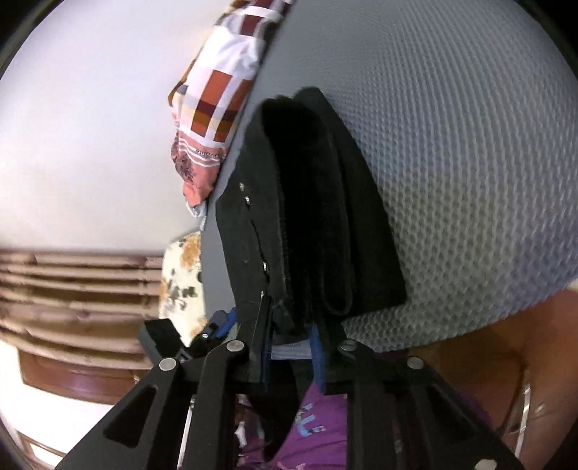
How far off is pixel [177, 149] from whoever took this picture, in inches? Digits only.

25.6

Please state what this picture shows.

The picture shows a black gripper at a folded black cloth item that is lying on a grey surface.

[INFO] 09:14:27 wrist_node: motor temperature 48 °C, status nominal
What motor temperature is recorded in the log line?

48 °C

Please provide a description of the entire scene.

A black cloth item, apparently a garment, lies folded on a grey textured surface, with the black jaws of a gripper reaching towards it from the bottom of the view. Patterned fabrics, including a plaid one and a floral one, are visible on the left, and a purple patterned fabric appears near the bottom. A brown floor is visible at the lower right.

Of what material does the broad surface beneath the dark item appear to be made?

It appears to be made of woven fabric.

